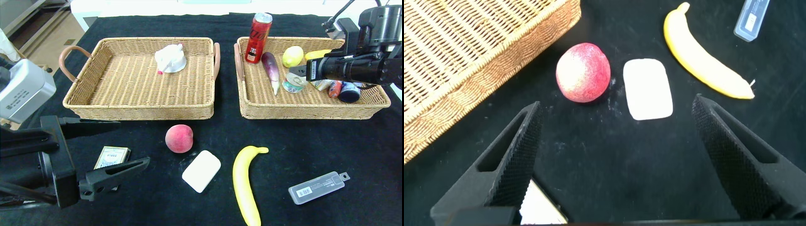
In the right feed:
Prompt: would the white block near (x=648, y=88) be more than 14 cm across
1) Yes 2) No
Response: 2) No

